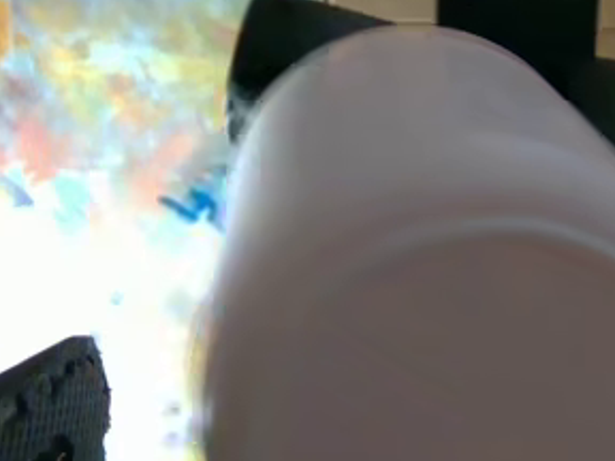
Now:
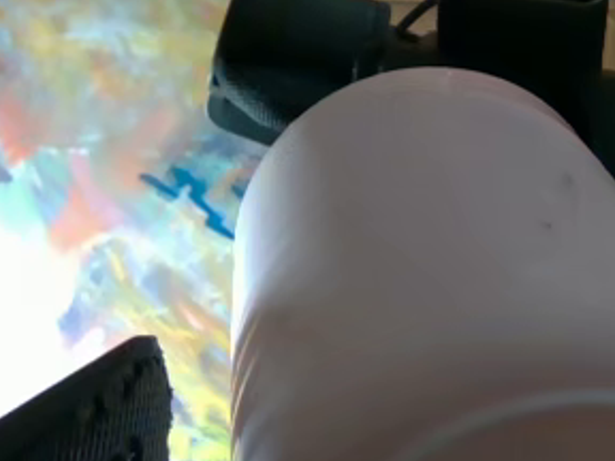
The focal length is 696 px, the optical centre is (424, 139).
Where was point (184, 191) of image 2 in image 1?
[203, 213]
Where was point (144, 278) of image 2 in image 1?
[163, 299]
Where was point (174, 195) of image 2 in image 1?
[193, 218]
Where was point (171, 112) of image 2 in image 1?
[191, 135]
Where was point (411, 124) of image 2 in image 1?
moved
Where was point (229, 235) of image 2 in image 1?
hidden
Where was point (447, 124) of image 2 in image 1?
moved
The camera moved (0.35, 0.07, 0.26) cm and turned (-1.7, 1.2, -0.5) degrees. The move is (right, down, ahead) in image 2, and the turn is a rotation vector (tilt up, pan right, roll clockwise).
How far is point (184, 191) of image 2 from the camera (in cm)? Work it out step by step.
In image 1: (203, 213)
Lens distortion: small
Without the rotation = (203, 213) rotated by (1.7, -1.2, 0.5) degrees = (187, 191)
Parallax in x = 187 - 184 = 3 px, too small to triangulate
Depth ≈ 107.6 cm
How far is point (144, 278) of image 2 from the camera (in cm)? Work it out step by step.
In image 1: (163, 299)
Lens distortion: small
Without the rotation = (163, 299) rotated by (1.7, -1.2, 0.5) degrees = (147, 276)
Parallax in x = 147 - 144 = 3 px, too small to triangulate
Depth ≈ 113.5 cm
